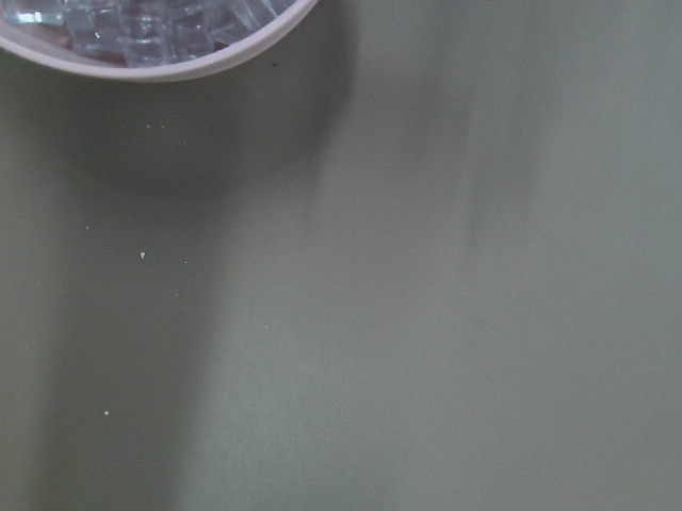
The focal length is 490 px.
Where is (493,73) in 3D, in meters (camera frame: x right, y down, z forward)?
(0.089, -0.105, 0.286)

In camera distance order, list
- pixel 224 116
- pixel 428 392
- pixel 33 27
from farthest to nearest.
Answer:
1. pixel 428 392
2. pixel 224 116
3. pixel 33 27

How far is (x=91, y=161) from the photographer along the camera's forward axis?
28.3 centimetres

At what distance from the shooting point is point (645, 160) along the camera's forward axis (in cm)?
29.4

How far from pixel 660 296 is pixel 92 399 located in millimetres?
355

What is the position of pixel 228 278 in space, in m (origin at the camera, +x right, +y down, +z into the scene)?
(-0.067, 0.015, 0.294)

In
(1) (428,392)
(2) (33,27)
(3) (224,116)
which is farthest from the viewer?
(1) (428,392)

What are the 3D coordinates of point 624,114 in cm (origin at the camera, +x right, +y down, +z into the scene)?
(16.8, -8.3, 29.1)

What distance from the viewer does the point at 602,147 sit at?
11.52 inches

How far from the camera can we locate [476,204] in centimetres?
29.4

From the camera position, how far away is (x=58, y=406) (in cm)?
29.8

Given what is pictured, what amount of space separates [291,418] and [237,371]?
45 millimetres

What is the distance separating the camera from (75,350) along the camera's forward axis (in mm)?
295

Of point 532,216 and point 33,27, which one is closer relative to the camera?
point 33,27

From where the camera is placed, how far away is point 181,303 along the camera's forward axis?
29.4 cm

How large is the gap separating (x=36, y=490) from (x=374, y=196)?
277mm

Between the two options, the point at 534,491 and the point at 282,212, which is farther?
the point at 534,491

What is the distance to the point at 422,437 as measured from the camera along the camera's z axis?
0.31 meters

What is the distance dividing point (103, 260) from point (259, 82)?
13.8 cm

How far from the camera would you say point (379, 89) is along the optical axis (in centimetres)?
28.5

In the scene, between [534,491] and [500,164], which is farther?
[534,491]

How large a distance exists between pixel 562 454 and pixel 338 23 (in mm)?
298
